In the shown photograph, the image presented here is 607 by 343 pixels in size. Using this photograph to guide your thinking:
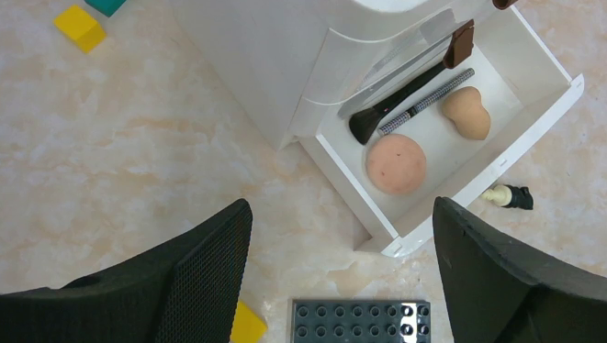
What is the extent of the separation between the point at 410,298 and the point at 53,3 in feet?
1.39

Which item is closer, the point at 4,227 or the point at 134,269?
the point at 134,269

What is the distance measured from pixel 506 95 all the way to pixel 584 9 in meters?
0.19

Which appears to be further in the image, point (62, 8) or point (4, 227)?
point (62, 8)

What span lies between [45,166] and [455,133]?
37.4 cm

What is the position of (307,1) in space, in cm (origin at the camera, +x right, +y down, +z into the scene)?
(0.2, -6.7, 15.4)

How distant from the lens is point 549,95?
373mm

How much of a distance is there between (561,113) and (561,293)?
13.91 inches

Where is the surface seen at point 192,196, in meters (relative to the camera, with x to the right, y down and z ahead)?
(-0.096, 0.022, 0.359)

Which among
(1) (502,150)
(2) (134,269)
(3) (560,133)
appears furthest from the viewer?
(3) (560,133)

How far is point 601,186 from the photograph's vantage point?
1.388 ft

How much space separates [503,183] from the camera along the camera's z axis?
0.41 meters

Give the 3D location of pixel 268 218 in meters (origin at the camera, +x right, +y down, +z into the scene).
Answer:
(-0.030, 0.042, 0.365)

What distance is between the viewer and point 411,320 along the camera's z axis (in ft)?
1.18

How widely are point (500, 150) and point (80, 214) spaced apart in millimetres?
361

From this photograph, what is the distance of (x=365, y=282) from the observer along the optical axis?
367 mm

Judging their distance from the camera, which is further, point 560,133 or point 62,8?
point 560,133

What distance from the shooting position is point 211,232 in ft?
0.36

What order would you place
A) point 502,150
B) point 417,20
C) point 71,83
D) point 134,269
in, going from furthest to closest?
1. point 71,83
2. point 502,150
3. point 417,20
4. point 134,269

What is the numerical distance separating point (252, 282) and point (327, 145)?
0.462 feet

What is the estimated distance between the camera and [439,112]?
0.40 meters

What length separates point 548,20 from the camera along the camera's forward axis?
1.489 ft

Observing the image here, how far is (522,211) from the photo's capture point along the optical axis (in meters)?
0.40
